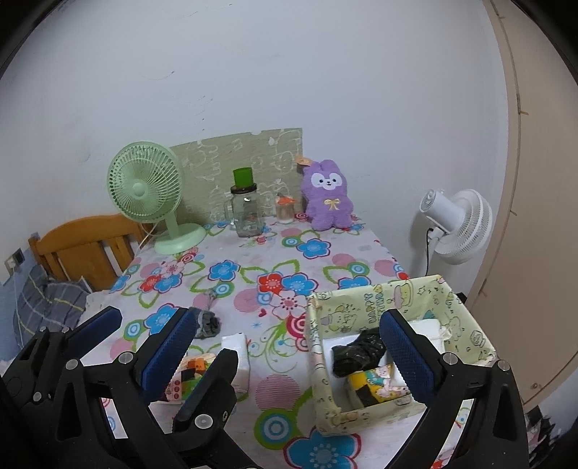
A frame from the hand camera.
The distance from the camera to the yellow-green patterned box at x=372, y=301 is 10.4 in.
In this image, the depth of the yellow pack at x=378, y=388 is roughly 7.9 in.
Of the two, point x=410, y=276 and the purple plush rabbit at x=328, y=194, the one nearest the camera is the purple plush rabbit at x=328, y=194.
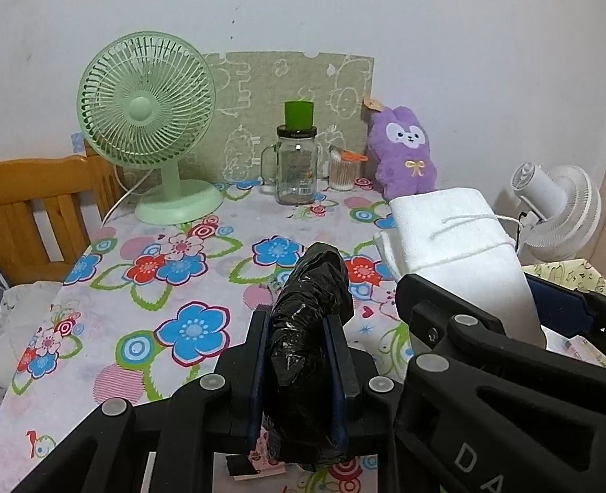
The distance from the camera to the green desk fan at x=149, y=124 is 15.5 in.
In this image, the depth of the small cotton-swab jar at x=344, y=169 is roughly 25.2 in.
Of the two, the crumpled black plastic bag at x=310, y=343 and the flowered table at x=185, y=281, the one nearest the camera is the crumpled black plastic bag.
